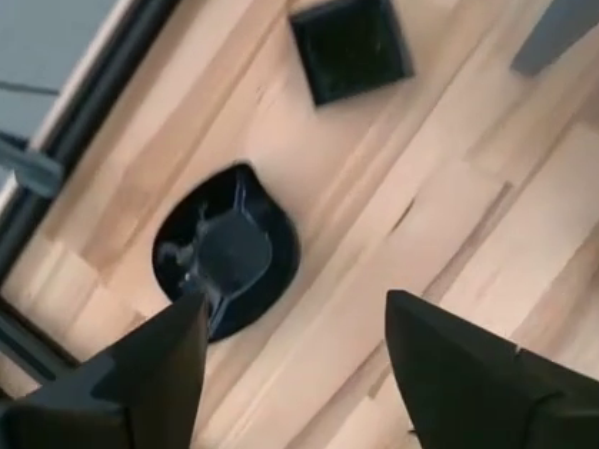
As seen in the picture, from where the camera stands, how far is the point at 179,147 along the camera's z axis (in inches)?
12.13

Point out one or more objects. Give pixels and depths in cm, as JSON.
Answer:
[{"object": "wavy-edged mini plate", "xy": [225, 252], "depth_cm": 28.1}]

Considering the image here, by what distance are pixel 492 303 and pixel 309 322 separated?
111 millimetres

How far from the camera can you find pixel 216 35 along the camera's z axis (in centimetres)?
30.8

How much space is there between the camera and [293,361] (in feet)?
0.975

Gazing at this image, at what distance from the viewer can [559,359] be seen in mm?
282

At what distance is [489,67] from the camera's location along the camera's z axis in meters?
0.292

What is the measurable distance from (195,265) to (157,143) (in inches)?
3.54

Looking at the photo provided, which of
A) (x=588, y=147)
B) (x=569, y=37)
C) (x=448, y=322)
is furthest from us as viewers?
(x=588, y=147)

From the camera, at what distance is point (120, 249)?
0.309 meters

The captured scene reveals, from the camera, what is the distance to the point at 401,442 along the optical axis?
28.9cm

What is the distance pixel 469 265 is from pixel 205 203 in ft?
0.542

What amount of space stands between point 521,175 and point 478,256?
5.4cm

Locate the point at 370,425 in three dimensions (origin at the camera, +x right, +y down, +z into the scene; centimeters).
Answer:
(4.4, 12.6, 29.1)

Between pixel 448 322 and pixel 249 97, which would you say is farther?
pixel 249 97

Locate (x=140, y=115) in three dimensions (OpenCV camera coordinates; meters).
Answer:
(-0.110, -0.075, 0.311)

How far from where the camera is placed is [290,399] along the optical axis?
29.6 cm
